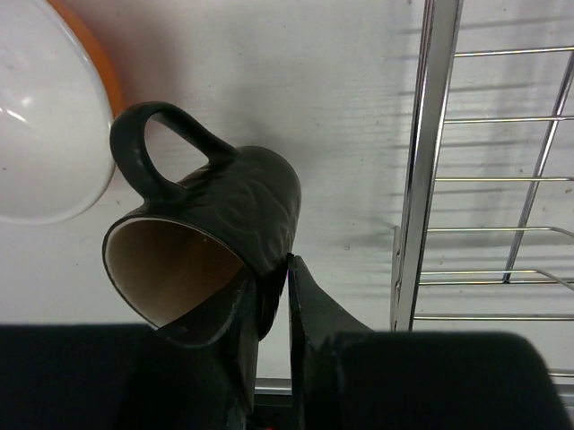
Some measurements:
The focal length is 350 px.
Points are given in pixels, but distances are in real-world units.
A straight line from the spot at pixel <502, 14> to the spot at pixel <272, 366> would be 11.7 in long.
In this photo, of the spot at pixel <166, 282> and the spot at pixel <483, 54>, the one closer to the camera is the spot at pixel <166, 282>.
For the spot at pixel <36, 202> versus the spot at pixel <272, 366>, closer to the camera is the spot at pixel <36, 202>.
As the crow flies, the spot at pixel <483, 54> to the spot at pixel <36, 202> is 9.3 in.
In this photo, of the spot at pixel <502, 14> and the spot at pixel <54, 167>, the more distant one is the spot at pixel <54, 167>.
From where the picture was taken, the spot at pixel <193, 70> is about 7.2 in away.
